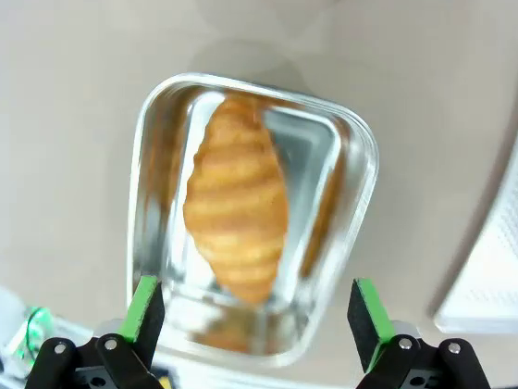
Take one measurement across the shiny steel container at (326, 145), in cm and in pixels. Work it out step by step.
True span ≈ 13.1 cm
Edge pixels: (129, 200), (352, 245)
Span in pixels = √((352 - 129)² + (245 - 200)²) = 227 px
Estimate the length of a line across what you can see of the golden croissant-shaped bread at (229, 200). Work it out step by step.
True span ≈ 6.4 cm
Edge pixels: (185, 200), (287, 200)
Span in pixels = 287 - 185 = 102 px
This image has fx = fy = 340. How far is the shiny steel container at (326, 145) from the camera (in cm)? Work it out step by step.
Distance = focal length · true span / span in pixels = 340 · 13.1 / 227 = 19.6 cm
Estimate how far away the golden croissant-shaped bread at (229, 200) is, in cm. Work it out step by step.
Distance = focal length · true span / span in pixels = 340 · 6.4 / 102 = 21.3 cm
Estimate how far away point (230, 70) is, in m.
0.211
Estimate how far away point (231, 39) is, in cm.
20.3
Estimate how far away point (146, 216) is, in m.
0.206
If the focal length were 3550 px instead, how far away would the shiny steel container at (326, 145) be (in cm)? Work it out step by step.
Distance = focal length · true span / span in pixels = 3550 · 13.1 / 227 = 204.9 cm
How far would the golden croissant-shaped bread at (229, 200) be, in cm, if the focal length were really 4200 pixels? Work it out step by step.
Distance = focal length · true span / span in pixels = 4200 · 6.4 / 102 = 263.5 cm
